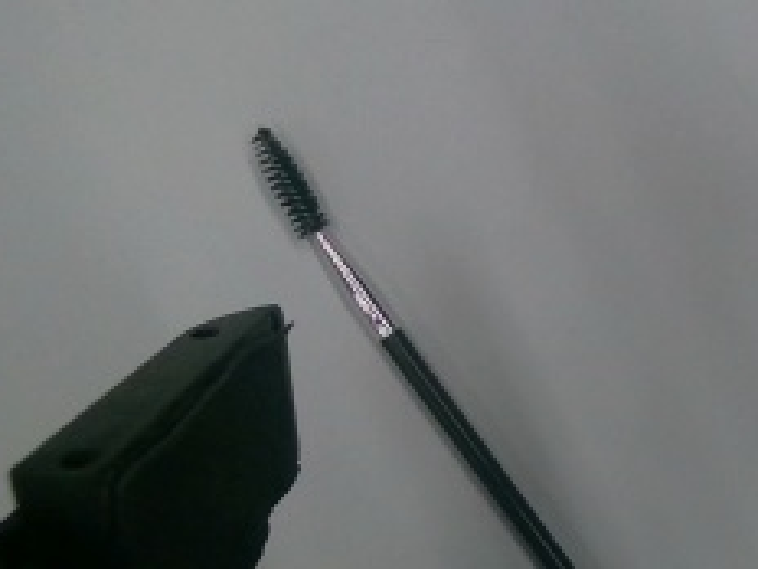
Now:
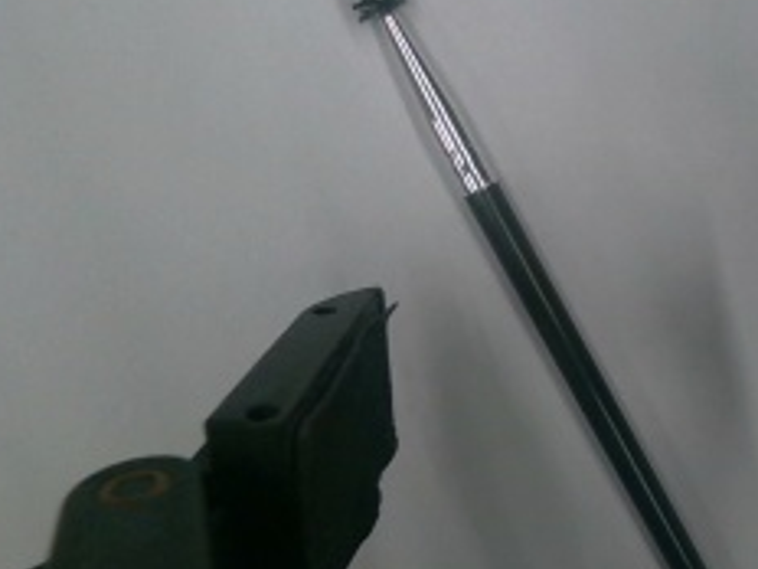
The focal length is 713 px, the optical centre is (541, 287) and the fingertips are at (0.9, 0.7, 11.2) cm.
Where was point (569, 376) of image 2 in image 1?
[476, 469]
